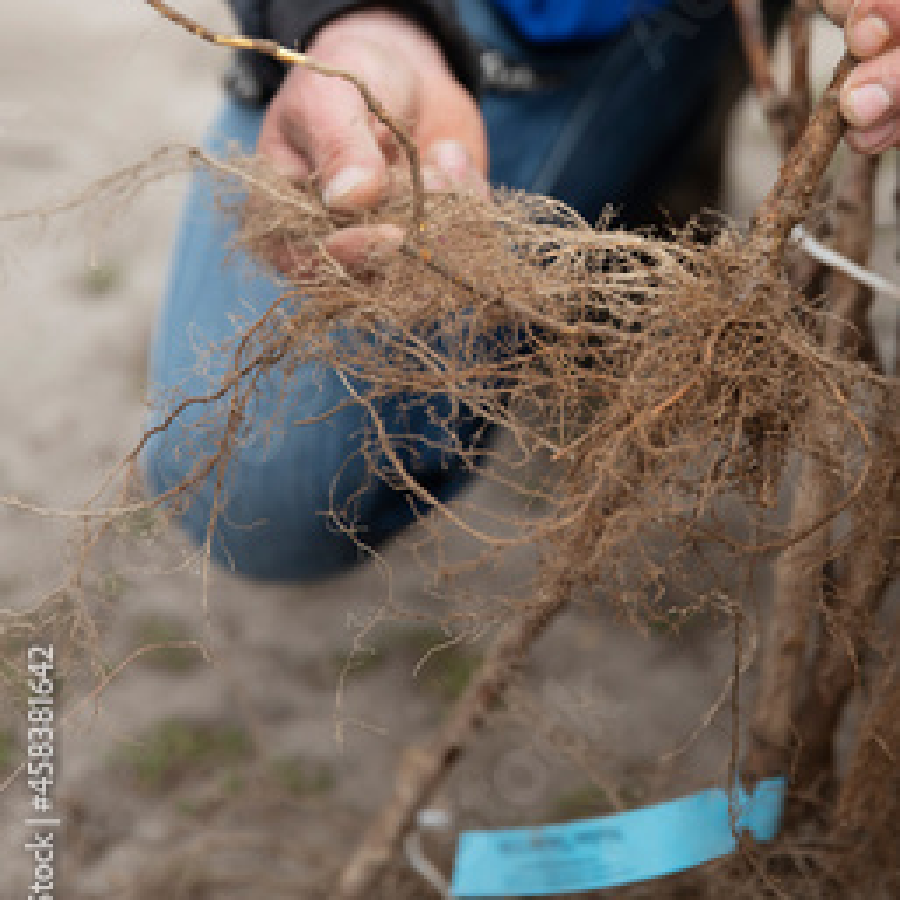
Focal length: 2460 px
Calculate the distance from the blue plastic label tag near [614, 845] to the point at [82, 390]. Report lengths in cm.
55.2 centimetres.
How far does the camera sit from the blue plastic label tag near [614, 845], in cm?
86.9 centimetres.
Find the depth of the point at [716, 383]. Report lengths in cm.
77.5 centimetres.
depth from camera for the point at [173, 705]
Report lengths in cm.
113.4 centimetres.
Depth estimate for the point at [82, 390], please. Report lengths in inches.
52.3 inches.
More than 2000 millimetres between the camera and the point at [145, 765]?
No.
